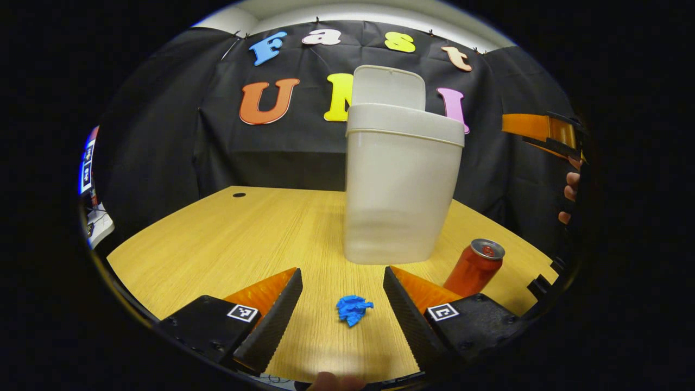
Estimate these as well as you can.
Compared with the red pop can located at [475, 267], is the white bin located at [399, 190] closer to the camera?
no

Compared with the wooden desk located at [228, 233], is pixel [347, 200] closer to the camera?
yes

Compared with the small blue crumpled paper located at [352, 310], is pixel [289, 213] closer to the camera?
no

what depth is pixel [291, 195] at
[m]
That's 0.626 meters.

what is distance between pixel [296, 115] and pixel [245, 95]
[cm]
My estimate is 32.8 centimeters.

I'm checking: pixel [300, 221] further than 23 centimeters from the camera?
yes

